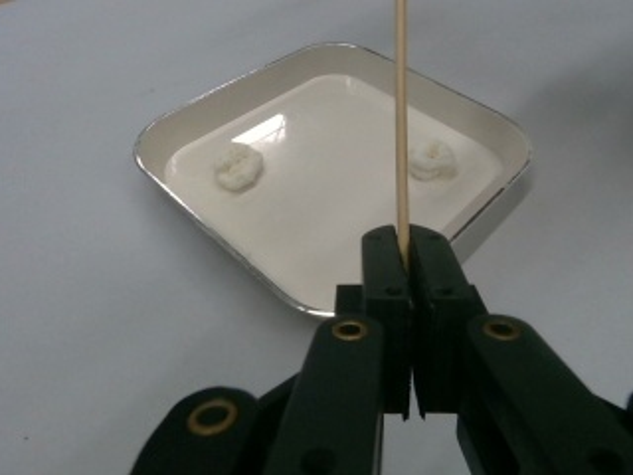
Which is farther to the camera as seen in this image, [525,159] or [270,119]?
[270,119]

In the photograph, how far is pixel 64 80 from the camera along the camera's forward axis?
0.909 feet

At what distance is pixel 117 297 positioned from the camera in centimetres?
17.7

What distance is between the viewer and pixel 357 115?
0.245 metres

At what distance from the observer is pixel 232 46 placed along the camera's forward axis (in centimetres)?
30.1

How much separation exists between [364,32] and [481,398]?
0.308m

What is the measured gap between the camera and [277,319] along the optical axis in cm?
16.8

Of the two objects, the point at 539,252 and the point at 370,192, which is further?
the point at 370,192

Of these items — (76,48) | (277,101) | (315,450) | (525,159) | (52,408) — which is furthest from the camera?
(76,48)

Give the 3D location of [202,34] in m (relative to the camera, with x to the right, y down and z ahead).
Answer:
(-0.080, -0.144, 0.312)

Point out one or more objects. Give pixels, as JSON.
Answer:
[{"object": "wooden skewer", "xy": [398, 119]}]

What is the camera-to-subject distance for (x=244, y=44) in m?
0.304

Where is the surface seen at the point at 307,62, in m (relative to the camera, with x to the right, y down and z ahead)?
(-0.005, -0.107, 0.263)

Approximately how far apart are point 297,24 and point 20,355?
0.272 metres

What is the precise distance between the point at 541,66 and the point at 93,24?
1.042 ft

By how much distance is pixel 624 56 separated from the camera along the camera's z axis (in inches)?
11.27

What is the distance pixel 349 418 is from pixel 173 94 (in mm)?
257

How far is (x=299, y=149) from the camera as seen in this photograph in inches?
8.94
